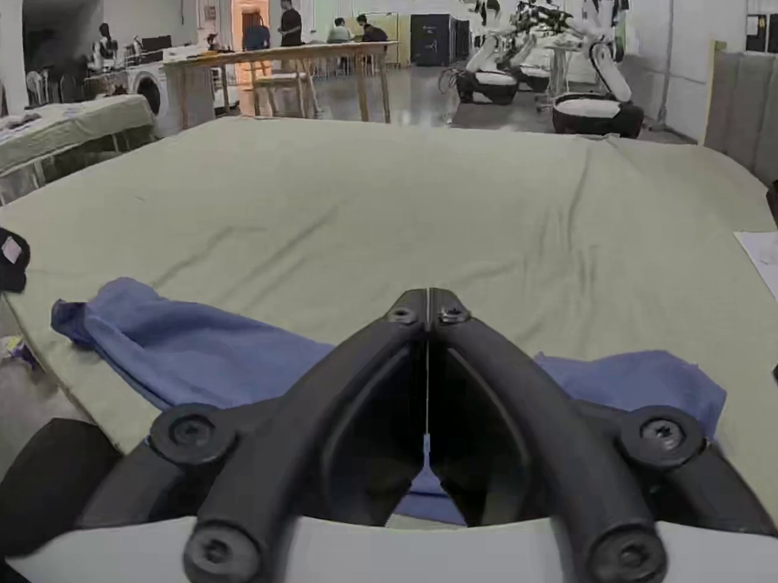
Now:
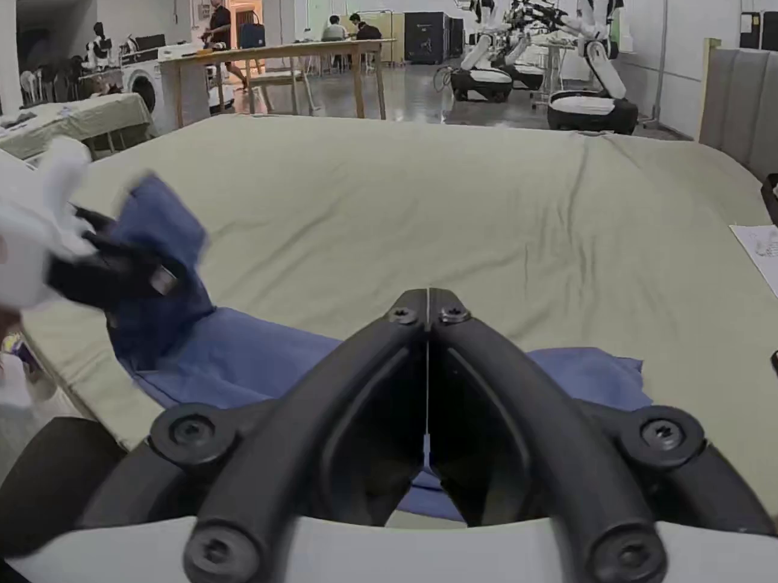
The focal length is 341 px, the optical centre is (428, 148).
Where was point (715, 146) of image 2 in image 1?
[720, 150]
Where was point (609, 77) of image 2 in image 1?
[615, 80]
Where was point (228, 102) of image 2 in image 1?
[233, 103]
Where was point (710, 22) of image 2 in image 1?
[716, 25]
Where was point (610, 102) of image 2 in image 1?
[615, 104]
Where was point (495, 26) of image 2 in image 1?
[501, 28]
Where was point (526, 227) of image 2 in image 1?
[526, 234]
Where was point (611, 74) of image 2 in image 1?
[617, 77]
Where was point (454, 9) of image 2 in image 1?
[460, 11]
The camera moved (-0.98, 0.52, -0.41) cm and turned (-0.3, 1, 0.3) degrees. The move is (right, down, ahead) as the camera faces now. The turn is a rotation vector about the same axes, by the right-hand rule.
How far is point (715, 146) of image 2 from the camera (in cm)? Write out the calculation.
Match in image 1: (720, 150)
Lens distortion: too large to triangulate
Depth by eye ≈ 87.9 cm
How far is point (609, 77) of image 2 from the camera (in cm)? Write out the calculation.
Match in image 1: (615, 80)
Lens distortion: too large to triangulate
Depth by eye ≈ 236.6 cm
